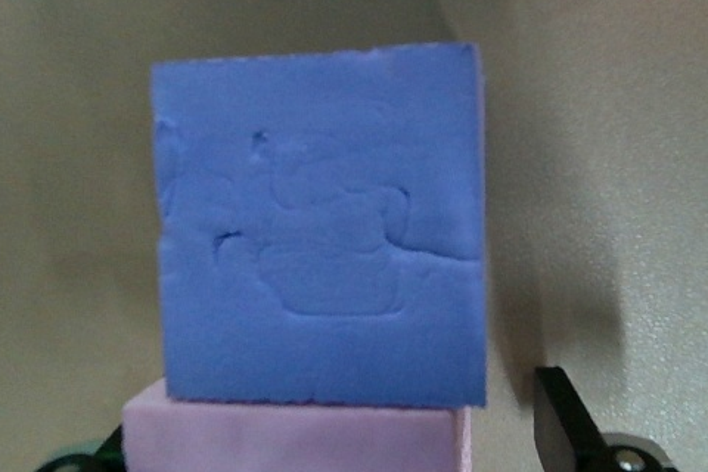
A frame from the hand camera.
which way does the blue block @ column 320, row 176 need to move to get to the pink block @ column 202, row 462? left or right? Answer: left
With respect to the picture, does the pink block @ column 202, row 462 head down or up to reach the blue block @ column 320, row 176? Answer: up
